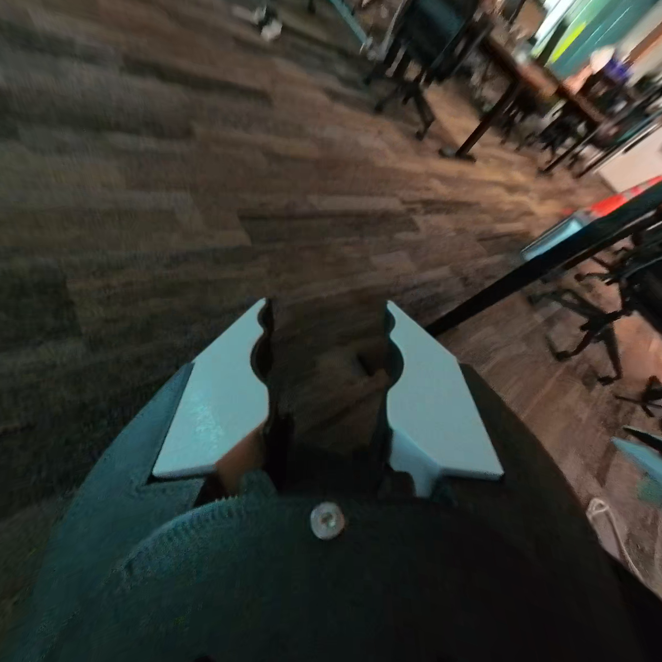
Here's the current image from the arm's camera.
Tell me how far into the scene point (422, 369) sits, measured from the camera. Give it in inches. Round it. Close to 4 in.
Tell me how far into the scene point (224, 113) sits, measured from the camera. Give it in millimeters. Approximately 1225 mm.
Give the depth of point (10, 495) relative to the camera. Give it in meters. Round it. I'd estimate 0.47 m.
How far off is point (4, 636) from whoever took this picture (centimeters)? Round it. 41 cm, roughly.
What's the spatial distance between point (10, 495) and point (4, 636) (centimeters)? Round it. It comes to 19 cm.
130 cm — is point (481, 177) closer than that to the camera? nope
